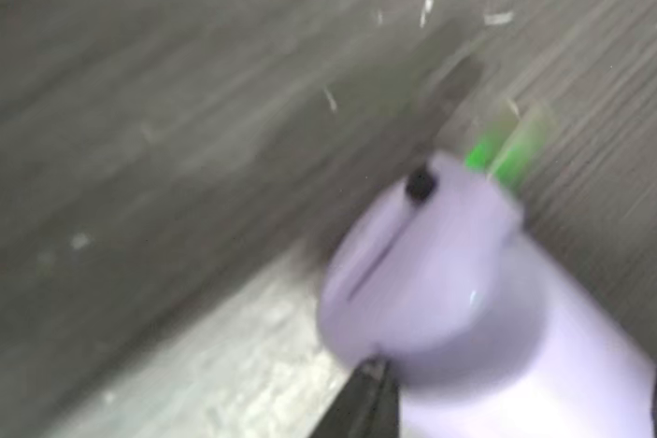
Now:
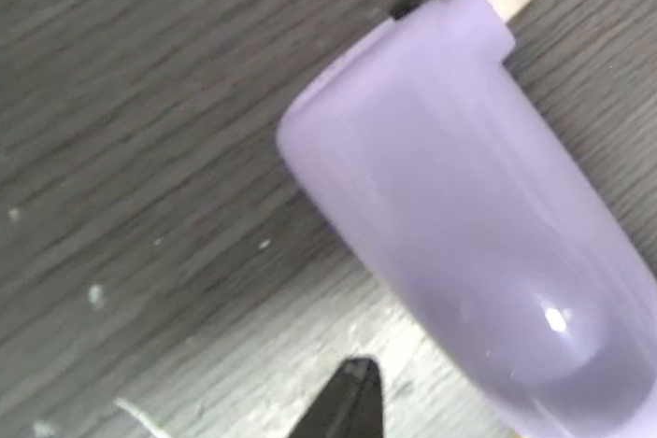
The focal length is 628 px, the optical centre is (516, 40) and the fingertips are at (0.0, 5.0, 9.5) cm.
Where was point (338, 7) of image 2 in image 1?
[396, 158]
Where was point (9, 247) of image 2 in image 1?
[104, 431]
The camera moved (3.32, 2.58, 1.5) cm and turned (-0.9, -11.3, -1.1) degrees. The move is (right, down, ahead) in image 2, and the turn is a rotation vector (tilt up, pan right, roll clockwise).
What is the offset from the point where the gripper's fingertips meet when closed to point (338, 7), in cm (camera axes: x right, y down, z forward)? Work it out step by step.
Same point in image 1: (396, 158)
Lens distortion: small
Corrected for the turn = (396, 158) rotated by (0.9, 11.3, 1.1) degrees = (519, 145)
Disparity in x = 519 - 338 = 181 px
Pixels from centre = 519 - 516 = 3 px
Depth = (focal length × move right - pixels from centre × move ahead) / disparity = (628 × 3.32 - 3 × 1.5) / 181 = (2084.96 - 4.5) / 181 = 2080.46 / 181 = 11.5 cm
Right of the camera = (x - centre x) × depth / focal length = (338 - 516) × 11.5 / 628 = -3.3 cm
Down from the camera = (y - centre y) × depth / focal length = (7 - 40) × 11.5 / 628 = -0.6 cm
Offset = (right, down, depth) - fingertips = (-3.3, -0.6, 11.5) - (0.0, 5.0, 9.5) = (-3.3, -5.6, 2.0) cm
Would the fingertips close on that exact spot? no
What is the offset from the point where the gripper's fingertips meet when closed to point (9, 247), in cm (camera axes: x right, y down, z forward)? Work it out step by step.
Same point in image 1: (104, 431)
Lens distortion: small
Corrected for the turn = (104, 431) rotated by (0.9, 11.3, 1.1) degrees = (259, 374)
Disparity in x = 259 - 9 = 250 px
Pixels from centre = 259 - 516 = -257 px
Depth = (focal length × move right - pixels from centre × move ahead) / disparity = (628 × 3.32 - (-257) × 1.5) / 250 = (2084.96 - (-385.5)) / 250 = 2470.46 / 250 = 9.9 cm
Right of the camera ≈ -8.0 cm
Down from the camera ≈ 3.1 cm
Offset = (right, down, depth) - fingertips = (-8.0, 3.1, 9.9) - (0.0, 5.0, 9.5) = (-8.0, -1.9, 0.4) cm
Would the fingertips close on that exact spot? no
